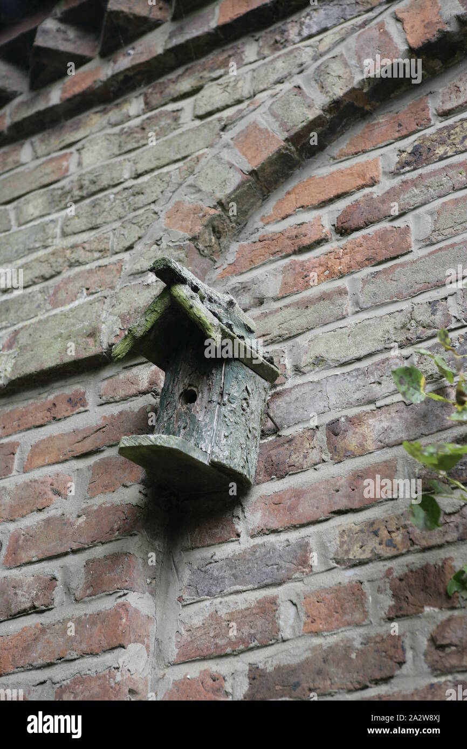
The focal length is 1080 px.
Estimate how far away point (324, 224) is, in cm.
161.9
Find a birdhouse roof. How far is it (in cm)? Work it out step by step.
Position in the image: (188, 313)
Endpoints: (144, 310), (276, 368)
Size in pixels = sqrt((276 - 144)^2 + (368 - 310)^2) = 144 px
Physical size: about 19.1 cm
Distance from the camera = focal length * physical size / size in pixels = 1080 * 19.1 / 144 = 143.2 cm
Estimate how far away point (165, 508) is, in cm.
146.9
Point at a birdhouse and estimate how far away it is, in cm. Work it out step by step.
Position in the image: (199, 386)
Endpoints: (188, 271), (208, 491)
Size in pixels = sqrt((208 - 188)^2 + (491 - 271)^2) = 221 px
Physical size: about 29.2 cm
Distance from the camera = focal length * physical size / size in pixels = 1080 * 29.2 / 221 = 142.7 cm
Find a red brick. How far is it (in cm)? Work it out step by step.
Position in the image: (329, 670)
Endpoints: (244, 696), (403, 652)
Size in pixels = sqrt((403 - 244)^2 + (696 - 652)^2) = 165 px
Physical size: about 19.6 cm
Distance from the camera = focal length * physical size / size in pixels = 1080 * 19.6 / 165 = 128.3 cm
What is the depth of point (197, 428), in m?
1.382
